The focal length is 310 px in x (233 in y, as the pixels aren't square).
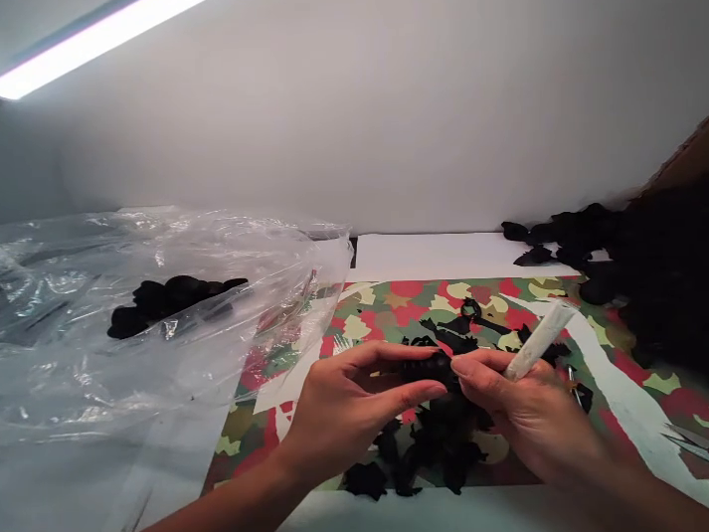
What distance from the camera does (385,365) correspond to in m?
0.27

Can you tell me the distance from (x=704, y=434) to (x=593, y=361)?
0.10m

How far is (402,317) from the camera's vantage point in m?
0.42

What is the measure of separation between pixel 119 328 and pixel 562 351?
538 mm

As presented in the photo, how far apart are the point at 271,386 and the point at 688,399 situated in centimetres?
43.4

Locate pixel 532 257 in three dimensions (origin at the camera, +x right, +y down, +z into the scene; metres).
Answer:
(0.280, -0.020, 0.466)

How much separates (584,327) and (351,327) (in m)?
0.29

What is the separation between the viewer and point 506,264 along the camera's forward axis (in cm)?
47.7

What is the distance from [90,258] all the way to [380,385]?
0.42 m

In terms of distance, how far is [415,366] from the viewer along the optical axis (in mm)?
242

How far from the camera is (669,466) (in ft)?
0.91

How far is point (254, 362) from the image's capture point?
1.264 feet

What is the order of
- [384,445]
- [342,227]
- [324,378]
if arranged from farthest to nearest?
[342,227] → [384,445] → [324,378]

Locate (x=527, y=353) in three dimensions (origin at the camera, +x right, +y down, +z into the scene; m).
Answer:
(0.127, 0.083, 0.226)

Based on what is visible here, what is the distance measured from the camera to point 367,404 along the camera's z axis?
0.23 m

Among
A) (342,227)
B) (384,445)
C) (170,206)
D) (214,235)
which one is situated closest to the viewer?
(384,445)

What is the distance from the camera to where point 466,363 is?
234 mm

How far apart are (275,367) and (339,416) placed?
0.18m

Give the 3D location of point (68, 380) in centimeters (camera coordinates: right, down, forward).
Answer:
(-26.1, 13.7, 32.1)

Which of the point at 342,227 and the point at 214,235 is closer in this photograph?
the point at 342,227

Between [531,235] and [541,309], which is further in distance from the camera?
[531,235]

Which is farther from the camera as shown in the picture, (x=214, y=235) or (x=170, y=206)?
(x=170, y=206)

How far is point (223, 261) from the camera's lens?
0.41 meters
